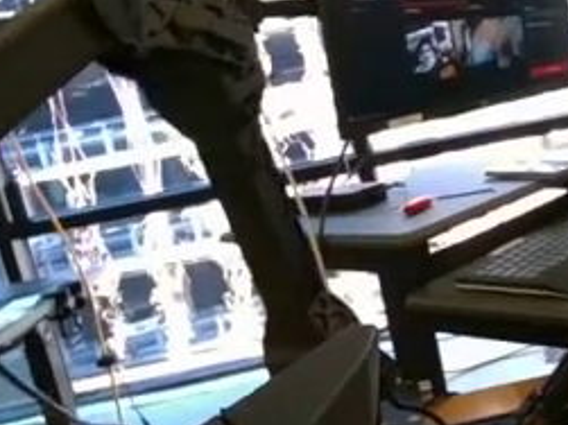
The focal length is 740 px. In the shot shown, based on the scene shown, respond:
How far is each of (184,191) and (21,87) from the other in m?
3.014

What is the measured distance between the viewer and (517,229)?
3.589 feet

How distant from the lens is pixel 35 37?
1.405 ft

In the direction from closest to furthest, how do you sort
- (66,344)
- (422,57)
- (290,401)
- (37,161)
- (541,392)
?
(290,401)
(541,392)
(422,57)
(66,344)
(37,161)

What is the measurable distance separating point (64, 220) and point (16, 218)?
0.212 metres

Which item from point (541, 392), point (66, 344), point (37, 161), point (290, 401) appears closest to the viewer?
point (290, 401)

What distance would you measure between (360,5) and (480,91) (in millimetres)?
278

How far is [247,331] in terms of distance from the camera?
347.4cm

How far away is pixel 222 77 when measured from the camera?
520 millimetres

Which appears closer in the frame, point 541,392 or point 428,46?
point 541,392

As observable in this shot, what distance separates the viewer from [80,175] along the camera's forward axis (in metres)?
3.471

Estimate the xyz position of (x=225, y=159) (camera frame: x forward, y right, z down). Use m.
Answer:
(0.545, -0.038, -0.038)

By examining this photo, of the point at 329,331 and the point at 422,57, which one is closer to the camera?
the point at 329,331

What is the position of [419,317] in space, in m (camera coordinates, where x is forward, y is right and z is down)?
(0.954, 0.181, 0.139)

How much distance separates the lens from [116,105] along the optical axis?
11.142ft

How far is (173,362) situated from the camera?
352.7 centimetres

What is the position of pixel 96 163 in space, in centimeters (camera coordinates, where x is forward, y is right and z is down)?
(345.6, -79.1, -21.0)

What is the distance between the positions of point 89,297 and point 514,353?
5.273ft

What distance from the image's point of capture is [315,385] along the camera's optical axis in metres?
0.084

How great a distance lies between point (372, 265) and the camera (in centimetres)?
101.5

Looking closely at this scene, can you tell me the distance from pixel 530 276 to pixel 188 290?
9.009 feet

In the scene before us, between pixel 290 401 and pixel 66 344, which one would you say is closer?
pixel 290 401

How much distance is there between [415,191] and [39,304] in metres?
1.305
